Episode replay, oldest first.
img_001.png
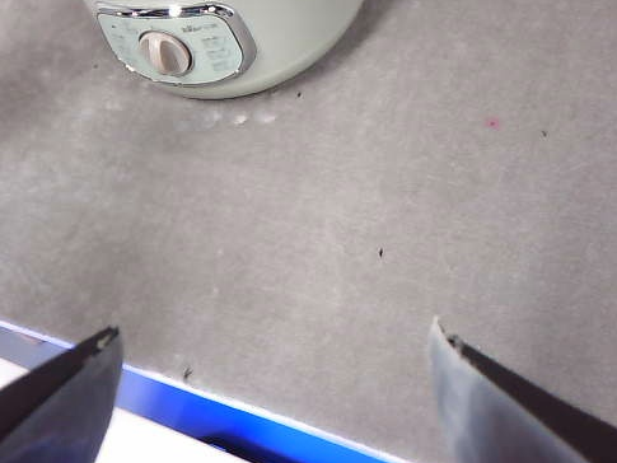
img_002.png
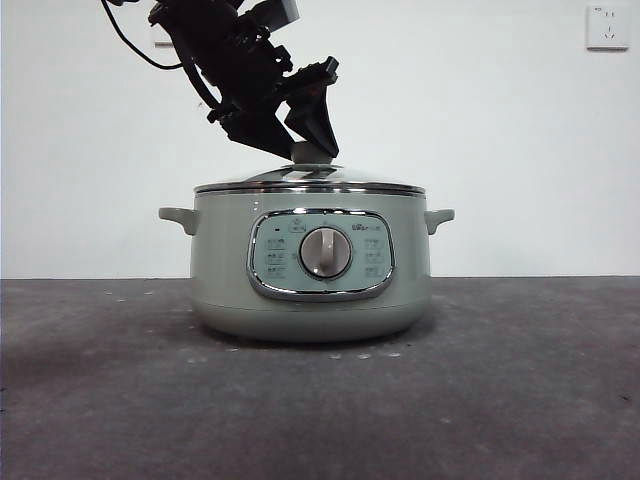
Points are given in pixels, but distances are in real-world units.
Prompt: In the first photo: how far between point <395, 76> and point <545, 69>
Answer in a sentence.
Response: I get 112mm.

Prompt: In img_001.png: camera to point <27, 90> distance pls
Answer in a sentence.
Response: The depth is 554mm.

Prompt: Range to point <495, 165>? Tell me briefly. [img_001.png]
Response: Maybe 419mm.

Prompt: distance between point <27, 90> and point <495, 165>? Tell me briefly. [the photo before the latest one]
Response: Just about 441mm.

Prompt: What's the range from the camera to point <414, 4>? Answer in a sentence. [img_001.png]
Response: The depth is 500mm.

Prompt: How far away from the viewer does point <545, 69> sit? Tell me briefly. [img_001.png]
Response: Roughly 445mm.

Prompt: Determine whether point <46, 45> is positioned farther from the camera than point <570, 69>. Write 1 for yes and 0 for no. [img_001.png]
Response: 1

